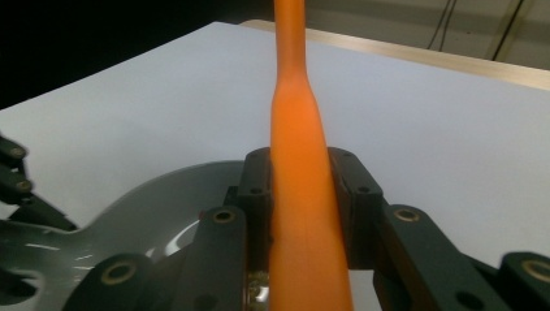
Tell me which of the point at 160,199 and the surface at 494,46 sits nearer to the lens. the point at 160,199
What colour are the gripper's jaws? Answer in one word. Black
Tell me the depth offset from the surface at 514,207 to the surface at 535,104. 8.3 centimeters
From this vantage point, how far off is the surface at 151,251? 18.5 centimeters
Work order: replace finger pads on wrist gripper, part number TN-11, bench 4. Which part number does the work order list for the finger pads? Part number TN-11
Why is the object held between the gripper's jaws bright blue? It isn't blue; the object held in the jaws is orange.
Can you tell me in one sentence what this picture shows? A dark gripper holds a smooth orange object, like a utensil handle, above a pale flat surface with a shiny grey curved item at the lower left.
